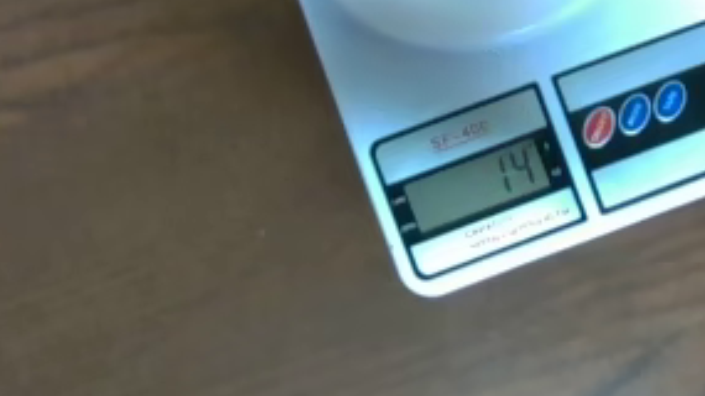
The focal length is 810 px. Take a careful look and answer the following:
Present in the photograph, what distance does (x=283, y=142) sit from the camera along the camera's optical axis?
1.101 ft

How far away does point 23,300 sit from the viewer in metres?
0.345

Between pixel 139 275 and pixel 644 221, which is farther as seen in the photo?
pixel 139 275

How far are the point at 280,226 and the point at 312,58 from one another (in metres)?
0.070

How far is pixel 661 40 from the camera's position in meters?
0.291

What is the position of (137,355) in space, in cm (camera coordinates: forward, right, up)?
(33.3, -8.3, -6.2)

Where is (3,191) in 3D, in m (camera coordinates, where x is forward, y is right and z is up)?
(0.353, -0.139, 0.002)

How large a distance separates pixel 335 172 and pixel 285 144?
23 millimetres

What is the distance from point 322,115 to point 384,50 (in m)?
0.042

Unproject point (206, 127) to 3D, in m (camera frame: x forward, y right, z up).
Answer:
(0.342, -0.057, 0.028)

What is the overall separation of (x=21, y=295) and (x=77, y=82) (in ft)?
0.292

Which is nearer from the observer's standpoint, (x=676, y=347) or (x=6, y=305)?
(x=676, y=347)

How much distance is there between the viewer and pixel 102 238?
34.3 cm

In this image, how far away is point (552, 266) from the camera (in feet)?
1.011

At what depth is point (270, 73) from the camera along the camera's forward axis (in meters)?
0.341

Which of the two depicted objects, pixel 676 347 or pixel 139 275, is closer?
pixel 676 347

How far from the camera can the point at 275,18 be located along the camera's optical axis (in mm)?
344

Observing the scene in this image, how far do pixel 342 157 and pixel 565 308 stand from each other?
107mm

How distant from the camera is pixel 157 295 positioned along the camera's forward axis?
0.335m

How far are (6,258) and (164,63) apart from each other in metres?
0.101

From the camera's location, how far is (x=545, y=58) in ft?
0.978
